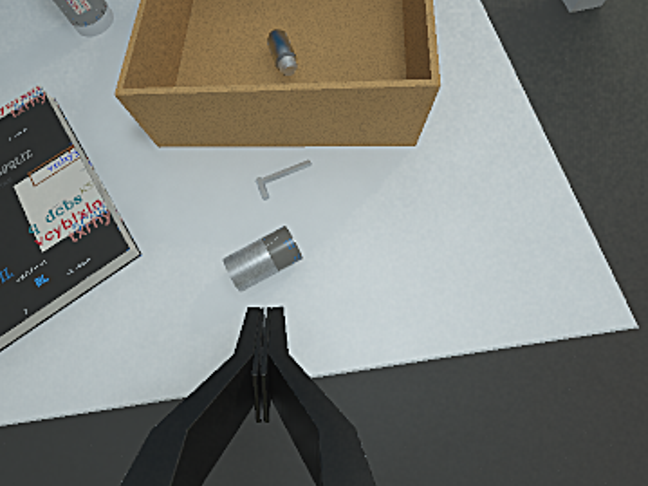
> How far off is the plug at x=282, y=51 from whoever took this picture? Tell me briefly.
Measured from the camera, the plug at x=282, y=51 is 0.352 meters away.
> How far off is the book at x=17, y=223 from whoever took this picture? Tell me briefly.
Measured from the camera, the book at x=17, y=223 is 0.304 meters away.
> How far off is the battery at x=262, y=259 from whoever took this picture? Tell me briefly.
Measured from the camera, the battery at x=262, y=259 is 0.282 meters away.
> How far off is point x=201, y=271 from whoever took this picture? Tell me briefly.
Measured from the camera, point x=201, y=271 is 0.313 meters away.
> How far off is the hex key at x=277, y=176 from whoever took this picture? Tell me briefly.
Measured from the camera, the hex key at x=277, y=176 is 0.333 meters away.
